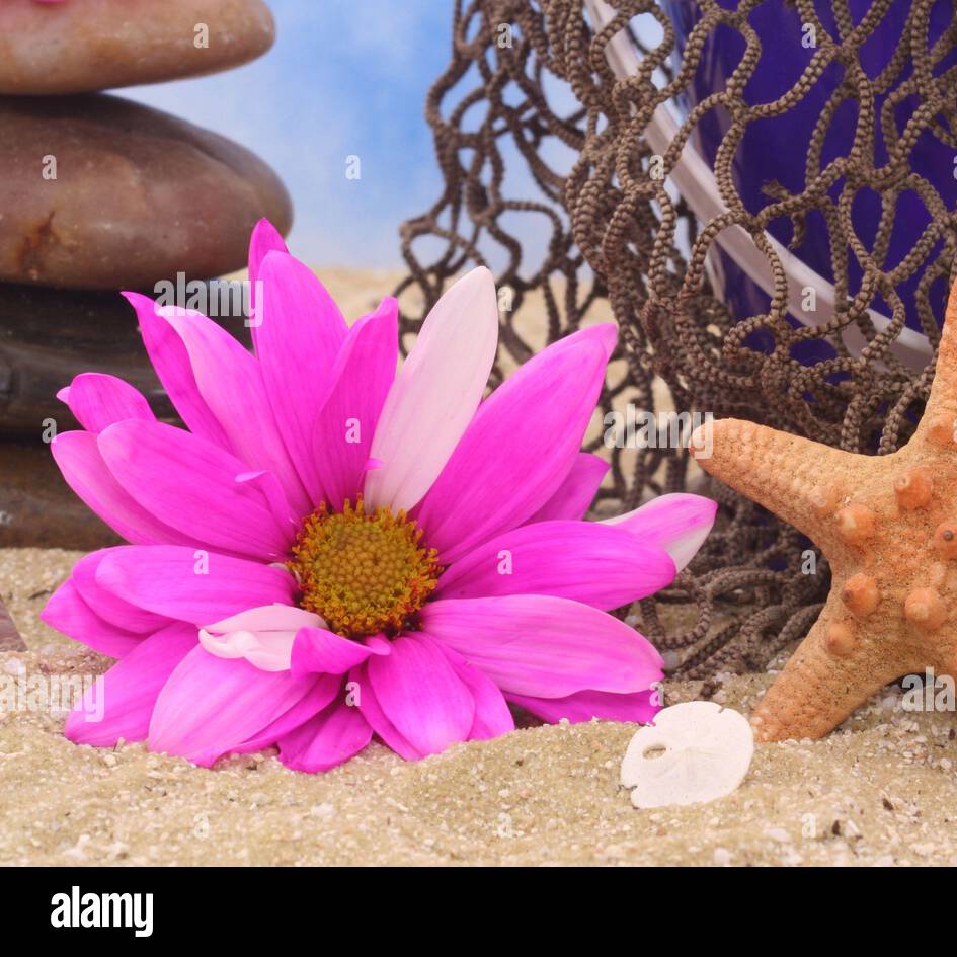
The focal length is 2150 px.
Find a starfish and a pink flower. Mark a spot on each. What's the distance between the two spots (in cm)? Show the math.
Starfish: pixel (936, 547), depth ≈ 30.1 cm
Pink flower: pixel (374, 563), depth ≈ 31.3 cm
Difference in the image plane ≈ 8.0 cm
Depth difference = 31.3 − 30.1 = 1.2 cm
Distance = √(difference in the image plane² + depth difference²) = √(8.0² + 1.2²) = 8.1 cm
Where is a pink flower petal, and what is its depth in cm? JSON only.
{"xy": [297, 350], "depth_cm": 31.6}
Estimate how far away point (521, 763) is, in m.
0.294
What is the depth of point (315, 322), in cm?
31.8
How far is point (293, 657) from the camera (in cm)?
29.3
